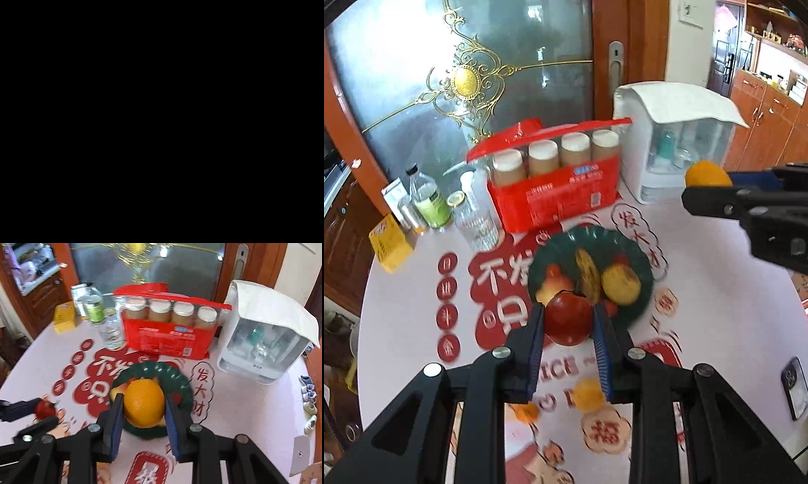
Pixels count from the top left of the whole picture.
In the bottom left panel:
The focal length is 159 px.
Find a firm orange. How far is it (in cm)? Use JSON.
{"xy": [144, 402], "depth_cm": 10.1}
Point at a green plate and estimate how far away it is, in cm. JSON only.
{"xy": [182, 383], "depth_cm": 45.7}
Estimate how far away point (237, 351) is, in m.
0.40
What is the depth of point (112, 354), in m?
0.56
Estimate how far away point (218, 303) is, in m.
0.38
